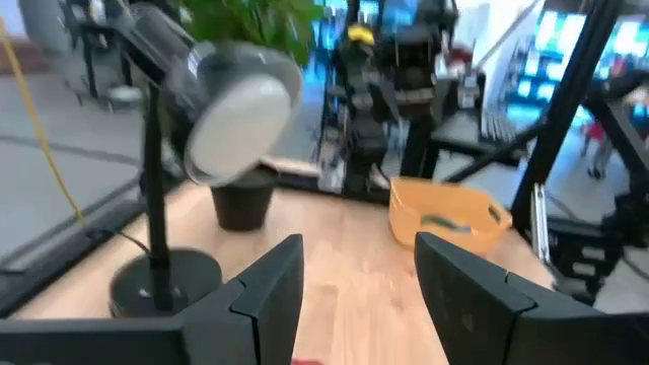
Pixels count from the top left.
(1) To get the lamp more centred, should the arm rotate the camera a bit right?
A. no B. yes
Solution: A. no
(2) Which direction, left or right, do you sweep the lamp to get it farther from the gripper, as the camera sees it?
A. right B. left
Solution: B. left
